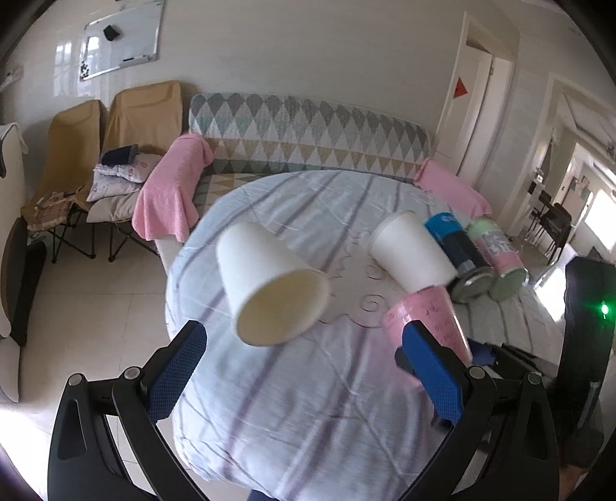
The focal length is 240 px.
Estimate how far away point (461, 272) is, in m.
0.212
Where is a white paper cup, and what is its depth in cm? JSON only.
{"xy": [270, 285], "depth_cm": 13.8}
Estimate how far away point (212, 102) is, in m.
0.989
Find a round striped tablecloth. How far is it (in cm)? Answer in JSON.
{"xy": [308, 405], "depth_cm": 13.7}
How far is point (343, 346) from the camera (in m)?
0.177
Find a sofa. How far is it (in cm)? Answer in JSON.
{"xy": [308, 131], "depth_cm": 116.8}
